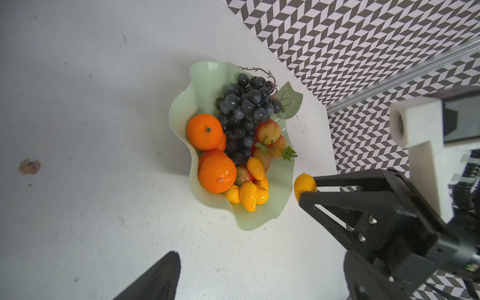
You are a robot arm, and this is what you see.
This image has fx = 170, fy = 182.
How much farther forward along the tool axis is the fruit bowl @ (214, 75) than the fingertips?
(a) 11.5cm
(b) 51.9cm
(c) 31.4cm
(d) 19.0cm
d
If the gripper moves 30cm in the direction it points, is it still short of the soft green leaf @ (290, 97), or not?
(a) No
(b) Yes
a
Report the horizontal and vertical correction that brings the gripper in line with the fruit bowl @ (214, 75).
(a) 5.2cm left / 8.0cm up
(b) 5.2cm right / 8.0cm up
(c) 5.2cm left / 8.0cm down
(d) 5.2cm right / 8.0cm down
a
Is moving up or moving down in the wrist cam view what aims the gripper at the soft green leaf @ (290, 97)?
(a) down
(b) up
b
On which side, left or right, of the fingers is the soft green leaf @ (290, 97)?
(a) right
(b) left
a
